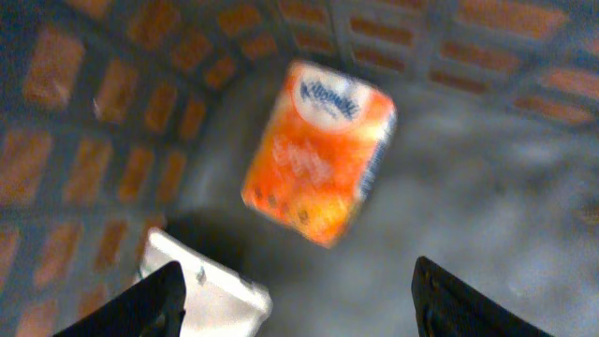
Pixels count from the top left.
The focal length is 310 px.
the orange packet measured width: 5cm
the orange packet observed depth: 14cm
